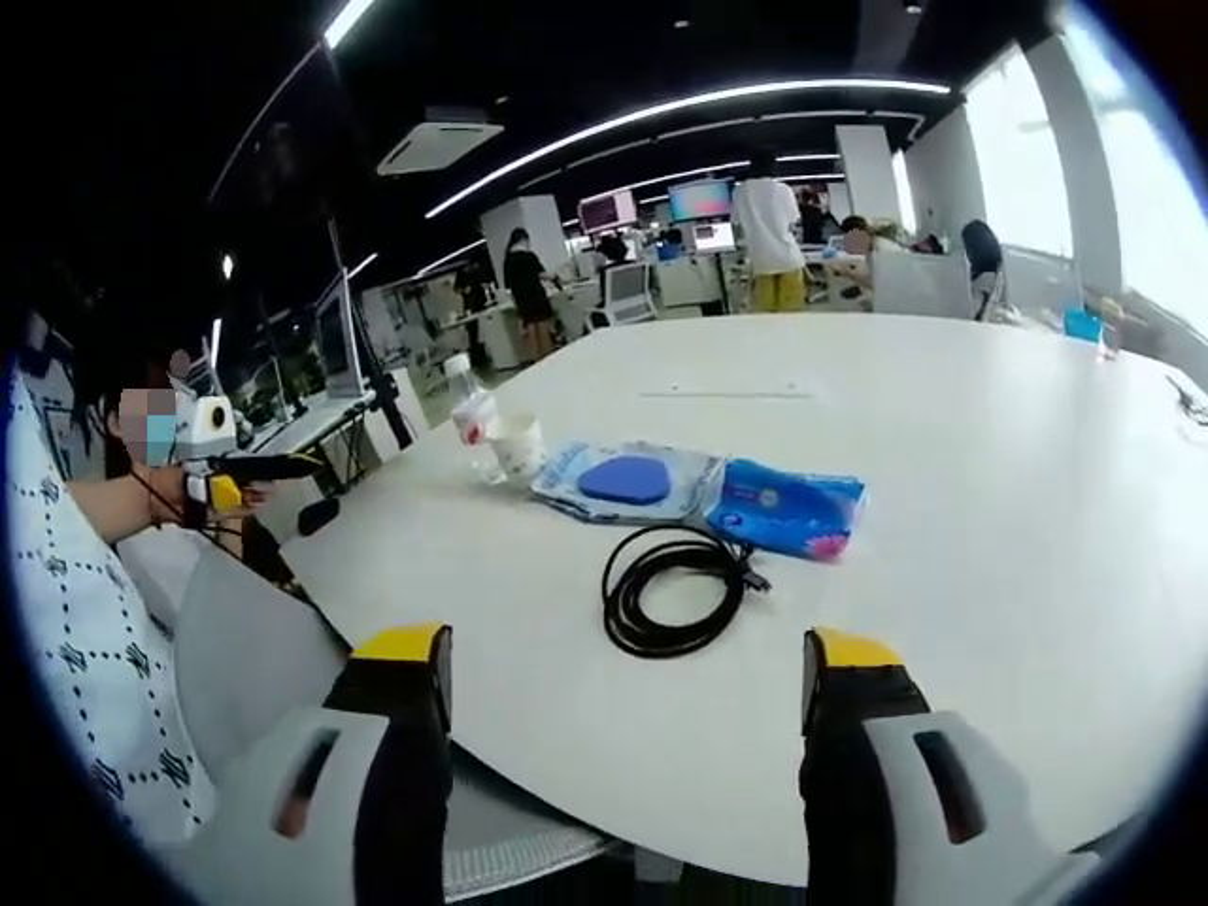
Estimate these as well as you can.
Question: which direction does the bottle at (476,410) need to be dragged to reach the blue tissue pack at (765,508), right or left?
[A] right [B] left
Answer: [A]

Question: Along the horizontal axis of the image, is the blue tissue pack left or right of the cup?
[A] right [B] left
Answer: [A]

Question: Is the cup narrow enough for the fingers, given they open to 1 inch?
[A] No [B] Yes
Answer: [A]

